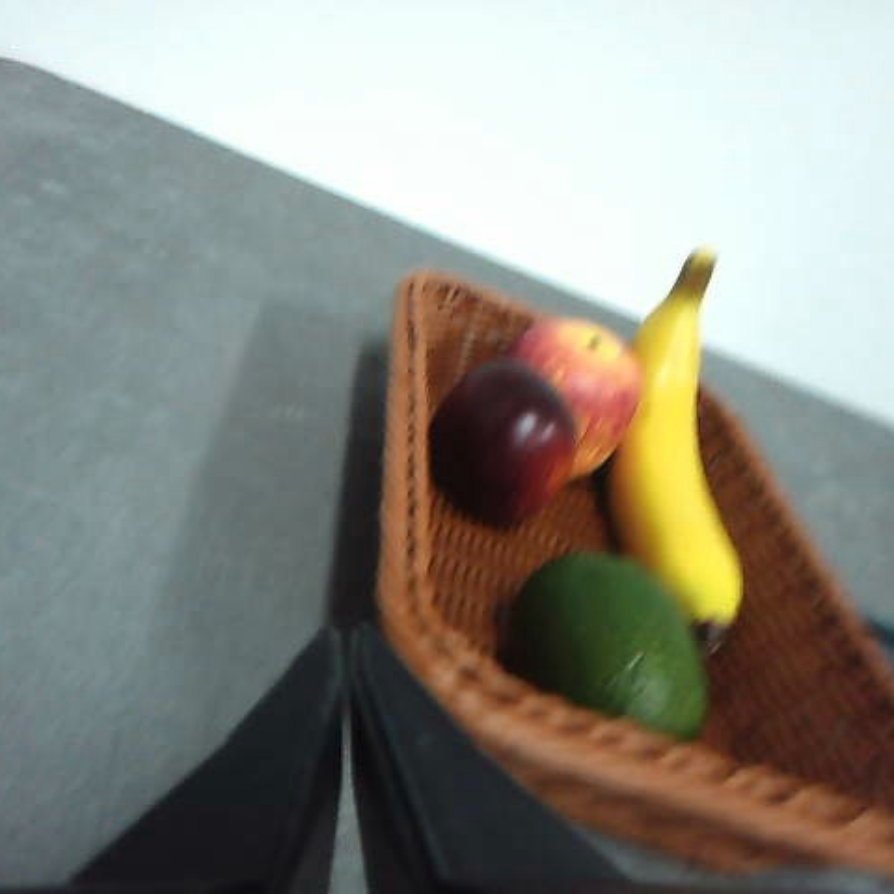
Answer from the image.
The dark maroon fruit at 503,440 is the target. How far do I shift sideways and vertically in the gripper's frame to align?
Aligning the claw with the dark maroon fruit at 503,440 in gripper coordinates takes 6.2 centimetres to the right and 4.6 centimetres down.
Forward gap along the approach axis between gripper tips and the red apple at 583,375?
The red apple at 583,375: 26.7 centimetres.
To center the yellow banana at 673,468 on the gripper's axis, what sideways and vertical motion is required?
To center the yellow banana at 673,468 on the tool axis, the gripper moves 14.7 centimetres to the right and 7.2 centimetres down.
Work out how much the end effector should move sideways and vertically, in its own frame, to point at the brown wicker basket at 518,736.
Move 4.3 centimetres to the right and 7.4 centimetres down.
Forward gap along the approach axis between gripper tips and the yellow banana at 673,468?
The yellow banana at 673,468: 25.3 centimetres.
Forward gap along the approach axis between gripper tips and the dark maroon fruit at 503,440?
The dark maroon fruit at 503,440: 21.8 centimetres.
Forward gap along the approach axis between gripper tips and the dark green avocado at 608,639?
The dark green avocado at 608,639: 11.8 centimetres.
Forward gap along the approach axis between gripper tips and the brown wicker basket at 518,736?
The brown wicker basket at 518,736: 7.2 centimetres.
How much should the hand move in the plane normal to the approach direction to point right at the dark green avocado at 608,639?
The in-plane displacement from the gripper axis to the dark green avocado at 608,639 amounts to 7.9 centimetres to the right and 7.5 centimetres down.
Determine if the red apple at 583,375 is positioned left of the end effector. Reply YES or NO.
NO
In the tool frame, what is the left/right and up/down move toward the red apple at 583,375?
To line the gripper up with the red apple at 583,375 in its own frame, it should move 10.6 centimetres to the right and 3.3 centimetres down.
